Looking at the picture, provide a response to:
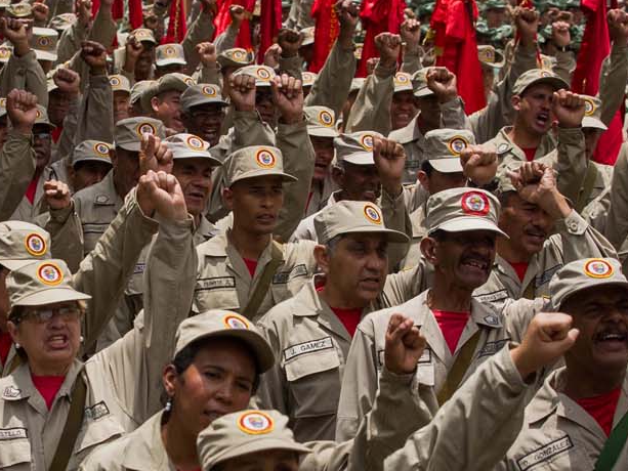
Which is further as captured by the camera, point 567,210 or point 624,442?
point 567,210

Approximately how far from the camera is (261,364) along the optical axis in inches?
233

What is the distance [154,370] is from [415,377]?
64.0 inches

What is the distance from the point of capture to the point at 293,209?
10.5 meters

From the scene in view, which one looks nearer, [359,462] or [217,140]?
[359,462]

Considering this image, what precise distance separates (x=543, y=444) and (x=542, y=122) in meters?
5.31

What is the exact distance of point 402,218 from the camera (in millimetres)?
9509

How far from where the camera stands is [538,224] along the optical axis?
27.7 feet

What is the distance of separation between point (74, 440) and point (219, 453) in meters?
1.96

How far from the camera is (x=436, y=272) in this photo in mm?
7420

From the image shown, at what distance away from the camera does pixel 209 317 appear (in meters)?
5.89

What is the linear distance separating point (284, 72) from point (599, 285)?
8.08 metres

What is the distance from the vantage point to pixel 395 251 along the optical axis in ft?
31.8

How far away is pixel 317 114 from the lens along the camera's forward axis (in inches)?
464

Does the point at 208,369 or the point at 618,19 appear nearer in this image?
the point at 208,369

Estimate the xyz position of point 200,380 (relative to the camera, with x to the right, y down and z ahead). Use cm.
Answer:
(-30, 38, 582)

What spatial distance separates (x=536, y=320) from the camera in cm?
523

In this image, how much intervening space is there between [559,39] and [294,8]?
19.1 ft

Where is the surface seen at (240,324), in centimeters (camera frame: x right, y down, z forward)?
(-19, 23, 584)

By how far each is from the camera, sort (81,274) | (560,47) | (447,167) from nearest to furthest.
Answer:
(81,274) < (447,167) < (560,47)

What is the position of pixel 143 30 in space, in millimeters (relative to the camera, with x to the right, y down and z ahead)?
(-1274, -1541, 16726)

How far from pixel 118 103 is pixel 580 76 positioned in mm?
3156

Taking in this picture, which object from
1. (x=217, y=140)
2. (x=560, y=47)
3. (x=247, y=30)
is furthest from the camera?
(x=247, y=30)
